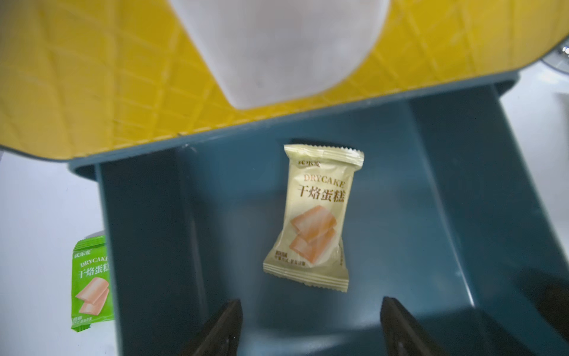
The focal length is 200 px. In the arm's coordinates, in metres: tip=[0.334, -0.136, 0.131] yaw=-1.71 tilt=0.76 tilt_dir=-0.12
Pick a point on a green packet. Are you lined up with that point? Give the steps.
Green packet: pixel (92, 298)
Spot straight below the gripper: (297, 282)
Offset right in the image ≈ -0.191 m
Offset up in the image ≈ -0.019 m
Image right, in the arm's axes = (cos(yaw), sin(yaw)) = (cos(-1.71), sin(-1.71)) = (-0.139, -0.990)
Image up, in the arm's axes = (-sin(yaw), cos(yaw)) = (0.990, -0.139)
Move = offset right × image right + offset up × image up = -0.191 × (-0.139, -0.990) + (-0.019) × (0.990, -0.139) = (0.008, 0.192) m
Goal = tip + move = (0.334, -0.136) + (0.008, 0.192) = (0.342, 0.056) m
Distance to move = √(0.008² + 0.192²) = 0.192 m
Lined up (within 0.02 m)? 0.192 ≥ 0.02, so no
